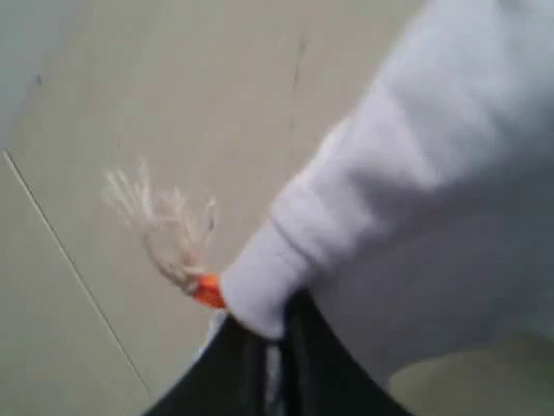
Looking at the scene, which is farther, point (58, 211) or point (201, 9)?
point (58, 211)

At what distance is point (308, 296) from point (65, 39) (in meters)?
0.656

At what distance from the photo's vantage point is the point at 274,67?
456mm

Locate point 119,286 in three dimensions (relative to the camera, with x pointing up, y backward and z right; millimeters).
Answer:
(-85, -557, -172)

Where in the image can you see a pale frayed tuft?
(160, 220)

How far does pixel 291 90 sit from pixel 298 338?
37.2 cm

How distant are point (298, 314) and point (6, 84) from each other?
2.203 ft

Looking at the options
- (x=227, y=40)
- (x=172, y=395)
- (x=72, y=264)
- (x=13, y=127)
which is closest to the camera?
(x=172, y=395)

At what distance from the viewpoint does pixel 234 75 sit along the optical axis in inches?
19.04

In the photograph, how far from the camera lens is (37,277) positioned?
2.112 ft

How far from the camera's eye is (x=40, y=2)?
60.6cm

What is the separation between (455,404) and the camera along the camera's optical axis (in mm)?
318

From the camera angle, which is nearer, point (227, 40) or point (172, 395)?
point (172, 395)

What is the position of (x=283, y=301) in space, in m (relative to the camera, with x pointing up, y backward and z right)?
(-0.019, -0.105, 0.001)

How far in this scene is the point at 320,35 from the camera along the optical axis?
1.408 feet

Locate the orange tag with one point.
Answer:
[208,291]

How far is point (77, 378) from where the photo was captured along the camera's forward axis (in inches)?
22.85

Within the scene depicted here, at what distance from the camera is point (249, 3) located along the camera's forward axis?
478 millimetres

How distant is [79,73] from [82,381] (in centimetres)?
36.8
